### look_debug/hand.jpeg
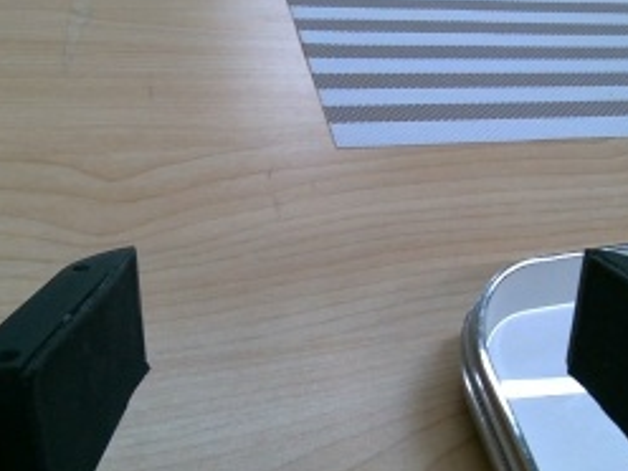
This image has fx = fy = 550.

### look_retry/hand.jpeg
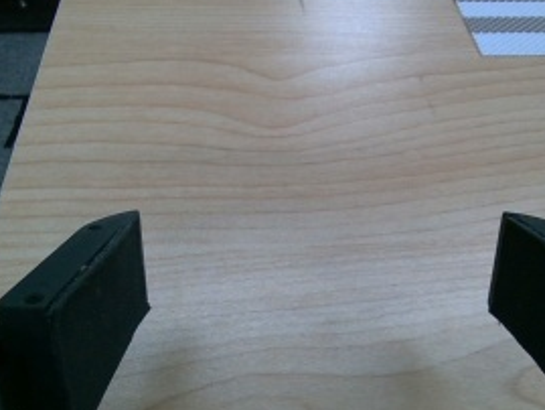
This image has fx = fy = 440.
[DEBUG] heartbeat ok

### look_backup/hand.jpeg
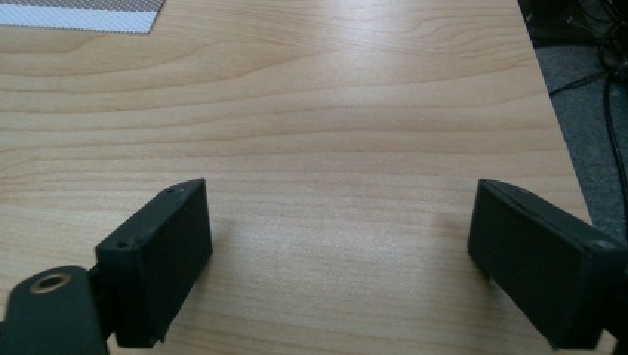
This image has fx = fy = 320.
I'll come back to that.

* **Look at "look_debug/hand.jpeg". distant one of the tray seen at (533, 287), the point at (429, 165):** point at (429, 165)
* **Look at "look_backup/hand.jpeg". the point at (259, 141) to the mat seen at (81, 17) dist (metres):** 0.118
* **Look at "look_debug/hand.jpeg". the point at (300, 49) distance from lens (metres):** 0.263
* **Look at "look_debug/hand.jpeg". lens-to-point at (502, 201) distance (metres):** 0.219
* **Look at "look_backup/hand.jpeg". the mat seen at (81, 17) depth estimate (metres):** 0.155
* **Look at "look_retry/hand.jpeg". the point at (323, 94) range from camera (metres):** 0.167
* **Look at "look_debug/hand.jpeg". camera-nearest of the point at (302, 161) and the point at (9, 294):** point at (9, 294)
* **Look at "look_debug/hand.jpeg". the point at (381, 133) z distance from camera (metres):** 0.234
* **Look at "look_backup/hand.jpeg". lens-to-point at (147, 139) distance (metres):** 0.121
